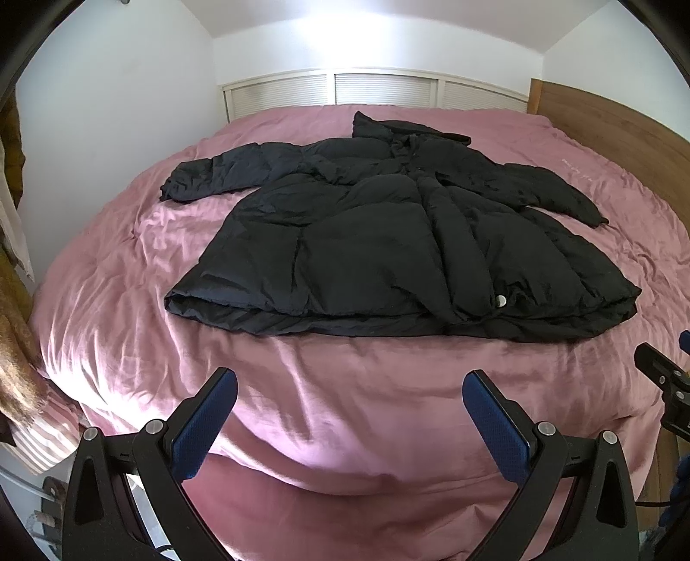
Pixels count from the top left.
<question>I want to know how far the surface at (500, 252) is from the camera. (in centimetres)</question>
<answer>About 23.0 cm.</answer>
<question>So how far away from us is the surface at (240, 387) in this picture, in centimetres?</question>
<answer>About 18.9 cm.</answer>
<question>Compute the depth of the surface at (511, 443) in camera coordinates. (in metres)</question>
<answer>About 0.062 m.</answer>
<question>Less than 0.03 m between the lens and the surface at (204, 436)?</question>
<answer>No.</answer>
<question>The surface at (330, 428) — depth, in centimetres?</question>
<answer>About 17.7 cm.</answer>
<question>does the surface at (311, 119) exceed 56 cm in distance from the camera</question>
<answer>Yes.</answer>
